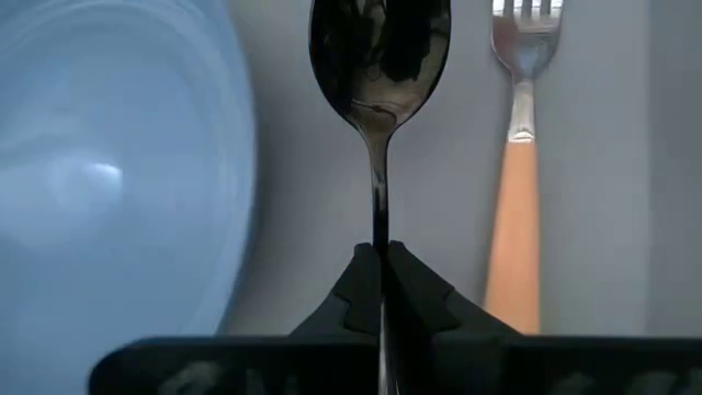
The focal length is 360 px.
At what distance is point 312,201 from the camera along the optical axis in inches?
5.94

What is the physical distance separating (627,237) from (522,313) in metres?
0.046

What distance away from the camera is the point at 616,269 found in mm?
123

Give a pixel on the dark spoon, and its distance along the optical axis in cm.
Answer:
(381, 55), 10.0 cm

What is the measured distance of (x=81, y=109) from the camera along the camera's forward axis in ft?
0.607

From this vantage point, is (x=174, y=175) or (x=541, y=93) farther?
(x=174, y=175)

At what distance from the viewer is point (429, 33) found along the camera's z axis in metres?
0.099

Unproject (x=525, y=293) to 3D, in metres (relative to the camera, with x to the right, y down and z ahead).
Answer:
(0.059, 0.032, 0.120)

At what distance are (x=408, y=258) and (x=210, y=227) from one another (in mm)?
102

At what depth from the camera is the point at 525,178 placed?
12.5cm

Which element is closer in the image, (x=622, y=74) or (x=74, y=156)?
(x=622, y=74)

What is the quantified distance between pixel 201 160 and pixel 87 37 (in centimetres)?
9.8

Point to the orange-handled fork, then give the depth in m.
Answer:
[516, 165], 0.126 m

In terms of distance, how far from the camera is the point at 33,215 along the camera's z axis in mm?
186

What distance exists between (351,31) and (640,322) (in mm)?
133

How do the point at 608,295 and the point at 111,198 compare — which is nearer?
the point at 608,295

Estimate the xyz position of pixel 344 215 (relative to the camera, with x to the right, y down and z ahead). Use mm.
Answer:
(-2, 7, 147)

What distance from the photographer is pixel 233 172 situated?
159 mm

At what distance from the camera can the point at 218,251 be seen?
0.155 metres
